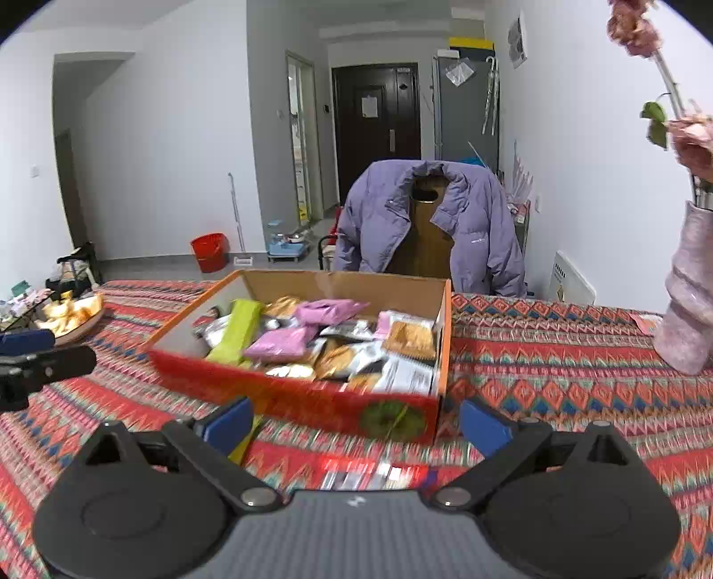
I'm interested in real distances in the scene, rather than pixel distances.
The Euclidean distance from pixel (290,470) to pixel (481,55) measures 3120 millimeters.
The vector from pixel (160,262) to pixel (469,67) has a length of 3527 millimeters.
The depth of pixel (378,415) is 267 millimeters.
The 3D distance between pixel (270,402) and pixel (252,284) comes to 269 millimeters.
